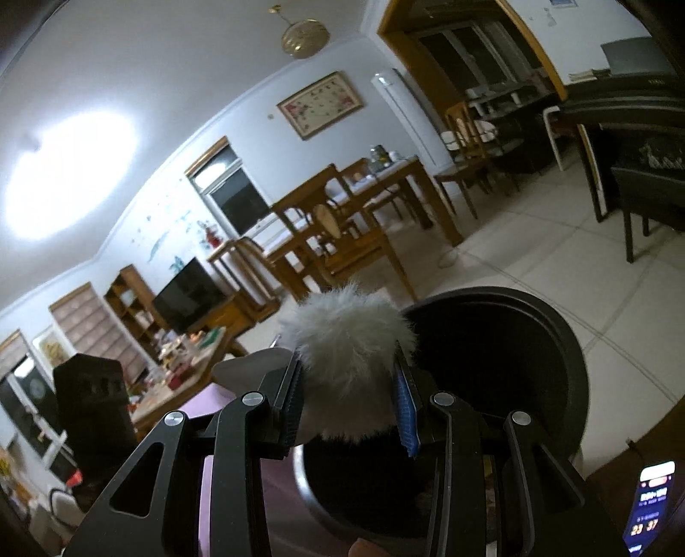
How far away does pixel [236, 207] sit from the point where this was shot?
3.51 m
Under 5 m from the camera, pixel [259, 311]?
yep
Tell me the distance between the camera and pixel [416, 182].
1.82 m
1.8 m: is pixel [371, 127] farther than that from the camera?
yep
Give the depth of pixel [234, 108] relative to the camera.
2.92 m
what depth is pixel [534, 276] at
1.18 m
